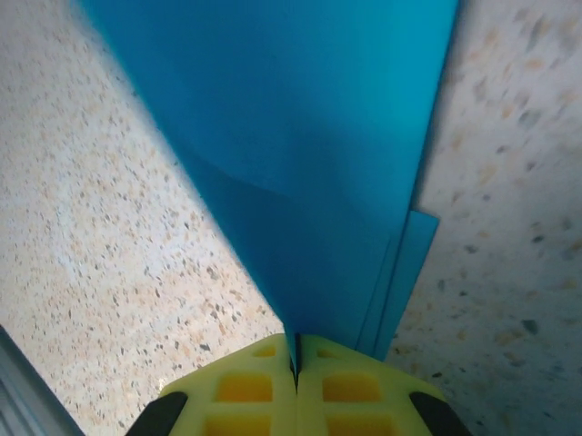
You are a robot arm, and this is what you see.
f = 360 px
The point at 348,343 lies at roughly 9.4 cm from the camera.
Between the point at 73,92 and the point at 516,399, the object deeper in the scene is the point at 73,92.
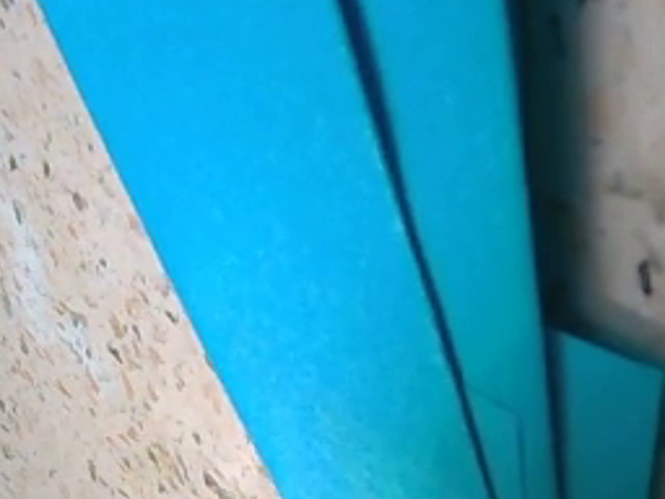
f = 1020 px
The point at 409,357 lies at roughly 6.9 cm from the camera.
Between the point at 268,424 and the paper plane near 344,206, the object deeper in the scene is the point at 268,424.
